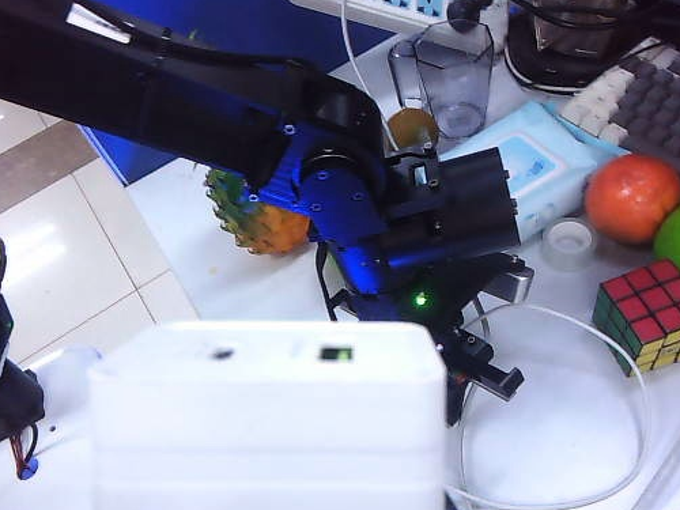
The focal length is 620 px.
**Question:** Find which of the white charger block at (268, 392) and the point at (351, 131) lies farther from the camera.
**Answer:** The point at (351, 131)

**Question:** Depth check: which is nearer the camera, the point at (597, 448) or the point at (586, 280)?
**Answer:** The point at (597, 448)

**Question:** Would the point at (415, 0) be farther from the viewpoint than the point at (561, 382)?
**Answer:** Yes

